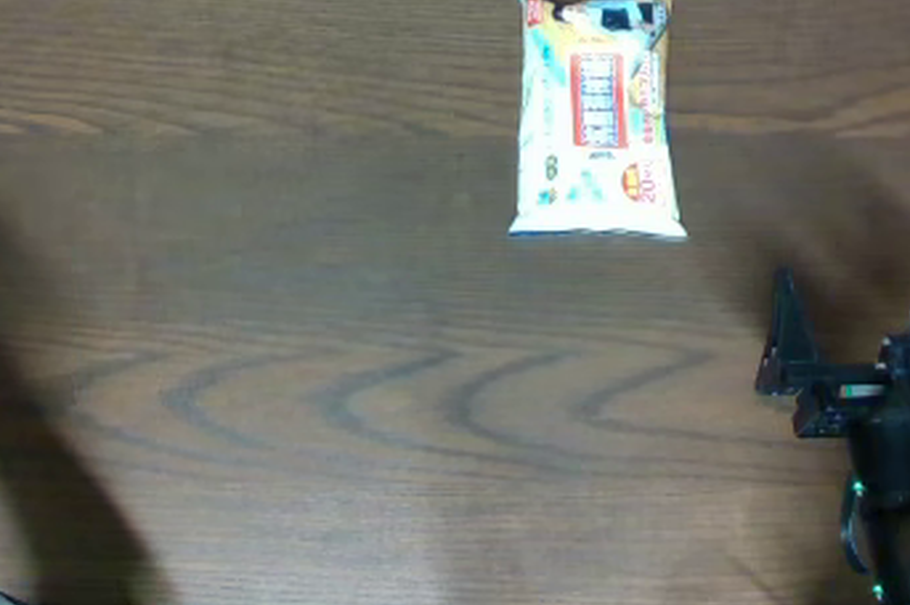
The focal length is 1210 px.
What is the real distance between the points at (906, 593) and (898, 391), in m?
0.110
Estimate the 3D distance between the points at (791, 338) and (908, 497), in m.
0.107
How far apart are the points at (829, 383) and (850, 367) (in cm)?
1.7
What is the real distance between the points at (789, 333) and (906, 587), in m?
0.152
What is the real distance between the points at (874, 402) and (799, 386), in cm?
4.4
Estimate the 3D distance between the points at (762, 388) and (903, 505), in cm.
10.4
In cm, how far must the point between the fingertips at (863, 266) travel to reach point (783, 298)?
6.0
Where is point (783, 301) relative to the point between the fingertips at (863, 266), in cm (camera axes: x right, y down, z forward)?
-5.5, 2.0, -1.6
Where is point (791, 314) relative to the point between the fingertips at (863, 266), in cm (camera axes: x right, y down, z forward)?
-5.6, 2.7, -3.6
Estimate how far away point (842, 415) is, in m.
0.706
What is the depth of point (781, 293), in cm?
75.8
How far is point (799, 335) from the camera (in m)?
0.714
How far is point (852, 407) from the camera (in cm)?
69.1
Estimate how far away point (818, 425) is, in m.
0.725
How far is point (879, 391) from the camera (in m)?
0.692
